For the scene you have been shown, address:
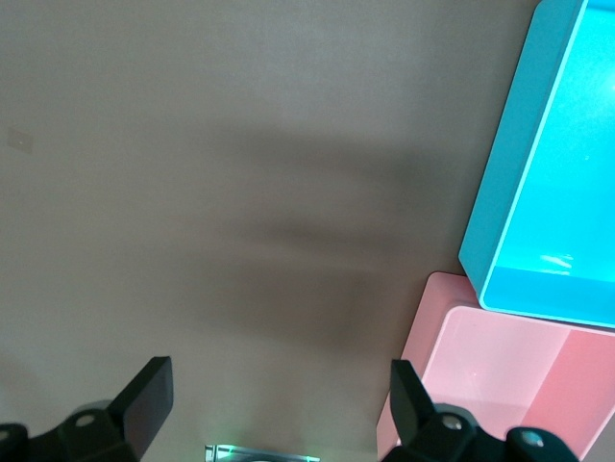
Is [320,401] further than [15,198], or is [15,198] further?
[320,401]

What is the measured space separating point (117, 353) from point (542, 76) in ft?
2.104

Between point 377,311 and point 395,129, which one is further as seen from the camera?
point 377,311

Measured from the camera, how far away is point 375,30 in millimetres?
391

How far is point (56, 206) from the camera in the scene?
47.4cm

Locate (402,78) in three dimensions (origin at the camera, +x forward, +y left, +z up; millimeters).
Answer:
(408, -101, 169)

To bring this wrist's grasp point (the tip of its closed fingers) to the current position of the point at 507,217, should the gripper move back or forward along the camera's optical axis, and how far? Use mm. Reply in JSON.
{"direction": "forward", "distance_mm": 199}

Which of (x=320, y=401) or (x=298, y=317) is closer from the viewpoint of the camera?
(x=298, y=317)

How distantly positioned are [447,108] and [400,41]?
89 millimetres

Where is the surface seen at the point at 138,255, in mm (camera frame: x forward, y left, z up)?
(496, 229, -31)

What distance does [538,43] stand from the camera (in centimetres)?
36.0

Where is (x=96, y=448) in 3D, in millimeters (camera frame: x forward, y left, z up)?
(95, 55, -55)

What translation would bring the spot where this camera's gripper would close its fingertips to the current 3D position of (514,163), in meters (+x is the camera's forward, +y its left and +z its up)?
(0.204, -0.215, 0.129)

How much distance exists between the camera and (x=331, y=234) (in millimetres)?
478

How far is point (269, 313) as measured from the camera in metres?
0.525

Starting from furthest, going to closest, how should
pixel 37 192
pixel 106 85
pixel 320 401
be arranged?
pixel 320 401 → pixel 37 192 → pixel 106 85

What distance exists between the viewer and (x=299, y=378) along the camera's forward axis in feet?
1.861

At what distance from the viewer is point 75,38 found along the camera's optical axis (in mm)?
401

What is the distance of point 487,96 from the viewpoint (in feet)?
1.352

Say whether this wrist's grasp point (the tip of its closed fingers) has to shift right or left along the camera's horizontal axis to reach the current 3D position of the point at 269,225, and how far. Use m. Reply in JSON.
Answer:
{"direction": "left", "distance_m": 0.041}

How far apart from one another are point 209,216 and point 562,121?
1.414 ft

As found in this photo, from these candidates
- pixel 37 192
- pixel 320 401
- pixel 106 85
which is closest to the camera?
pixel 106 85

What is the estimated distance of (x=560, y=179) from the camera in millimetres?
443

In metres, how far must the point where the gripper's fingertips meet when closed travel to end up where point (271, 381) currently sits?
0.443

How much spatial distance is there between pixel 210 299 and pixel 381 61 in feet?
1.222

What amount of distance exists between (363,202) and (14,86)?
42.6 centimetres

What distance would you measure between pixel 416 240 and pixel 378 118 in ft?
0.527
